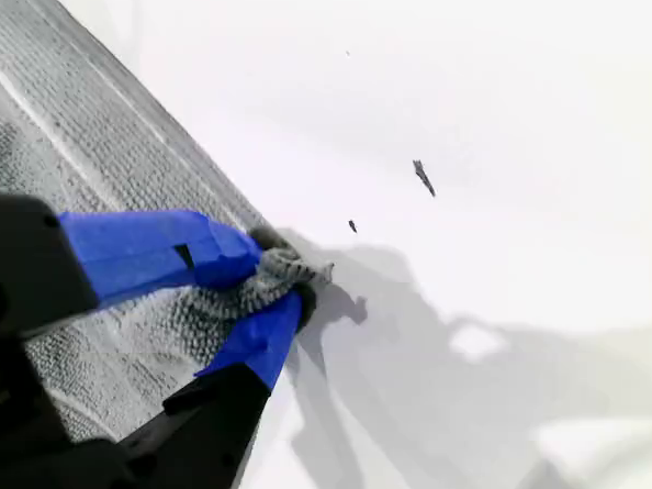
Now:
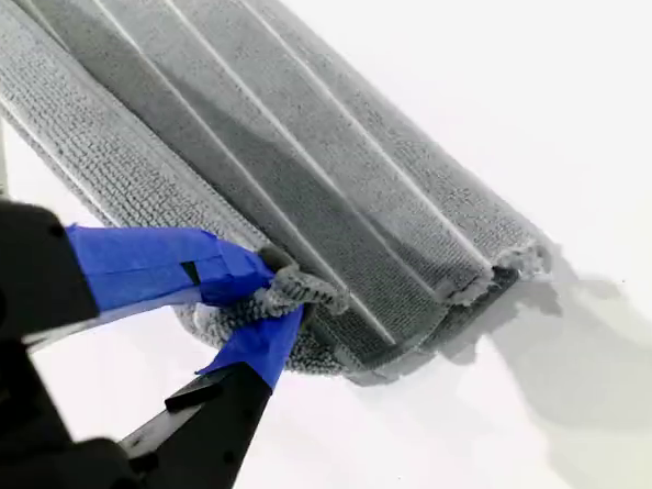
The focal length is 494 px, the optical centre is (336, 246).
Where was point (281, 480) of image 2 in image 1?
out of view
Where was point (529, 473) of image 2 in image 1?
out of view
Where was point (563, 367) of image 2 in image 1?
out of view
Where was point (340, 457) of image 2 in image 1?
out of view
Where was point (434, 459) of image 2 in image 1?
out of view
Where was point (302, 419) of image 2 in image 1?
out of view
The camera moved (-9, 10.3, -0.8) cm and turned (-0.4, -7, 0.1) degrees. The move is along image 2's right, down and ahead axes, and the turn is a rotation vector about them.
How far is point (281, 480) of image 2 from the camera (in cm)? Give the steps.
Match in image 1: out of view, so can't triangulate
Depth by eye ≈ 26.4 cm
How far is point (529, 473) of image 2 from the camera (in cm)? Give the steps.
Match in image 1: out of view, so can't triangulate
Depth by eye ≈ 18.7 cm
